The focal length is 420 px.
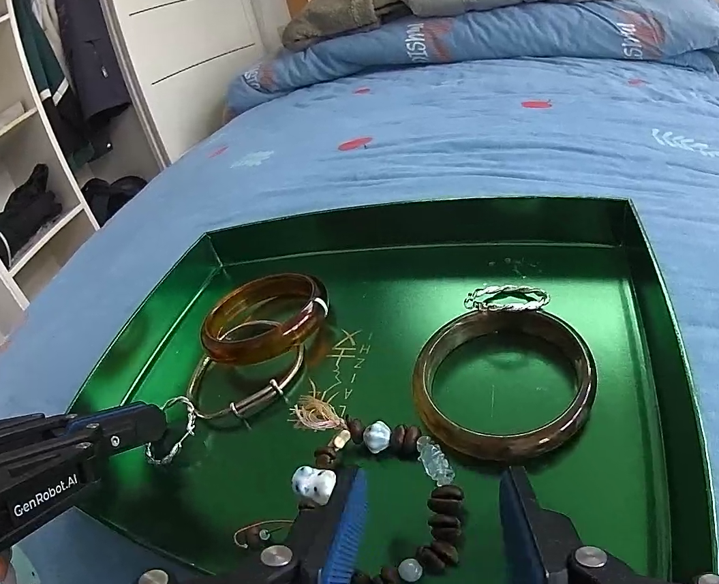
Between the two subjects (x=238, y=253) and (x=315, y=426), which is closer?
(x=315, y=426)

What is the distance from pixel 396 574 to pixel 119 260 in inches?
19.64

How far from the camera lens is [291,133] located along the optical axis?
668 millimetres

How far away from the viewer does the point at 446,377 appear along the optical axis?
0.579 ft

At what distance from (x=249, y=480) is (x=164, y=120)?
1.474 m

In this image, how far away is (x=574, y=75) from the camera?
0.645 metres

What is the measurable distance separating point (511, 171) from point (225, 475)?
31.4 cm

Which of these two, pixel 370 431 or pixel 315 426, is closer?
pixel 370 431

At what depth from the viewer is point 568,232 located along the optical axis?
22.0 centimetres

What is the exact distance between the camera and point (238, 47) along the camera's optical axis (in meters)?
1.549

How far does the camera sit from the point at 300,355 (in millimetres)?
209

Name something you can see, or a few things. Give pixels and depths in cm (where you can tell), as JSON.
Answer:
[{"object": "pale tassel", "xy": [315, 413], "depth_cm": 18.1}, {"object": "brownish stone bangle", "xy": [506, 383]}]

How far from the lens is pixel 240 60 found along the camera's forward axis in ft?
5.184

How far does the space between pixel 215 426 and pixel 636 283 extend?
0.737ft

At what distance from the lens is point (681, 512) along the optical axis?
87 millimetres

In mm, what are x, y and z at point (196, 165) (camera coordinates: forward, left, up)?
(731, 311, 246)

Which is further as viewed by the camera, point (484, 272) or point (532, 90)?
point (532, 90)

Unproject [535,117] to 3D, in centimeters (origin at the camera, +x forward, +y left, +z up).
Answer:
(45.1, -20.1, 22.2)
